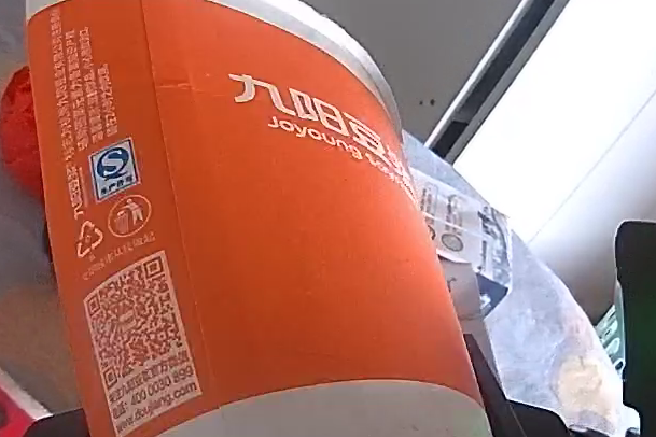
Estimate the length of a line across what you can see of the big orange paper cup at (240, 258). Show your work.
Physical size ≈ 5.8 cm
Edges: (61, 305), (421, 211)
Size in pixels = √((421 − 61)² + (305 − 211)²) = 372 px
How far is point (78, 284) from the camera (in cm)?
9.2
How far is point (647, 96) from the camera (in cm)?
92.5
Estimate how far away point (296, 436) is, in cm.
7.5
